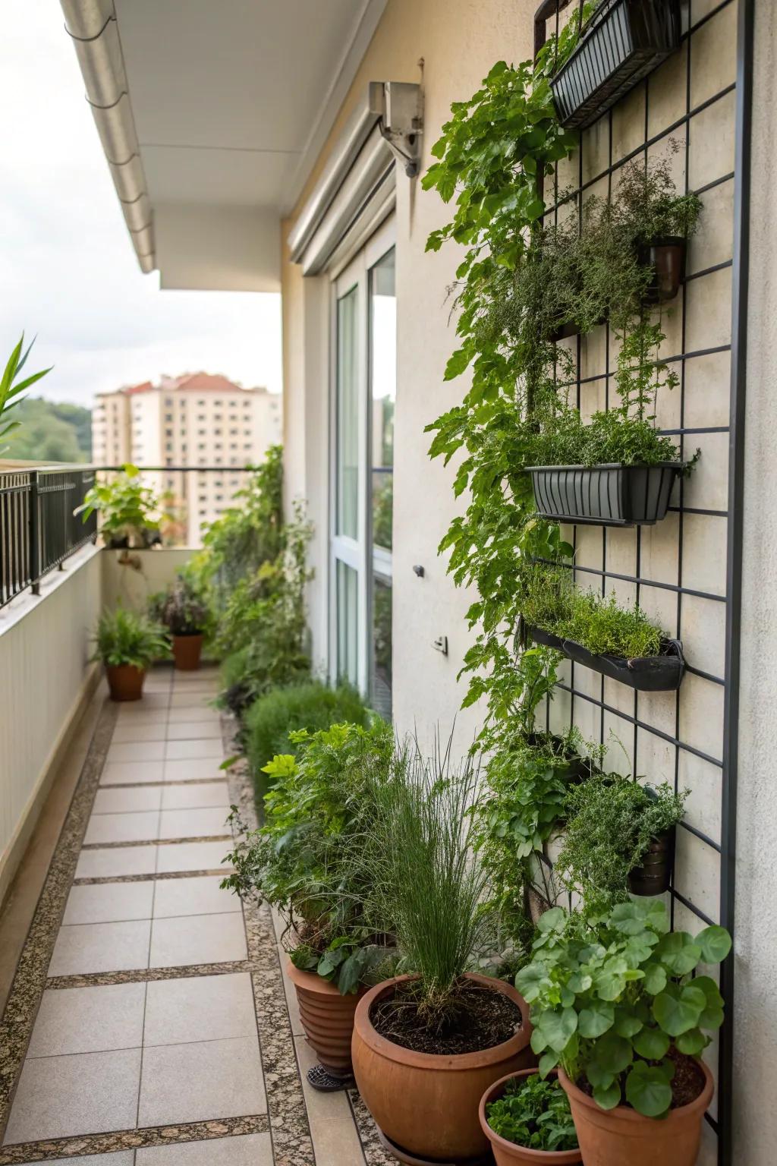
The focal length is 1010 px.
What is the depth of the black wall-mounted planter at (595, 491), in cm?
153.6
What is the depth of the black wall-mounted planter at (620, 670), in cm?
157.2
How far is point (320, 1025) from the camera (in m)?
2.332
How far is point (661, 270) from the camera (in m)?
1.538
